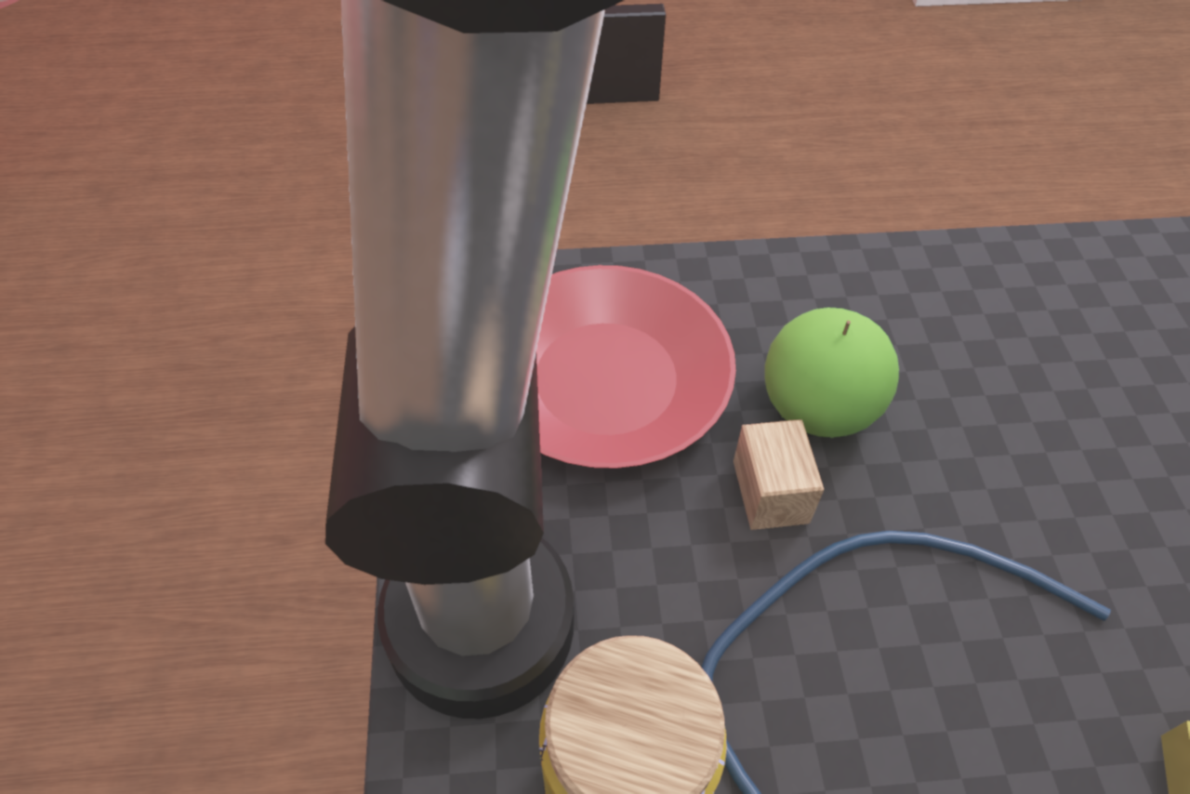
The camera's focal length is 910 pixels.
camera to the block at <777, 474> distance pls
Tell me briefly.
19.3 inches or so.
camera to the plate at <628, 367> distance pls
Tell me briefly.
22.8 inches or so.
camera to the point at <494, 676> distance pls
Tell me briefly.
16.9 inches or so.
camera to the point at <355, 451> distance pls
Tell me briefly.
11.7 inches or so.
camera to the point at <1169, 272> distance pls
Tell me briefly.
25.1 inches or so.
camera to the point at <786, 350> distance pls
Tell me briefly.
20.4 inches or so.
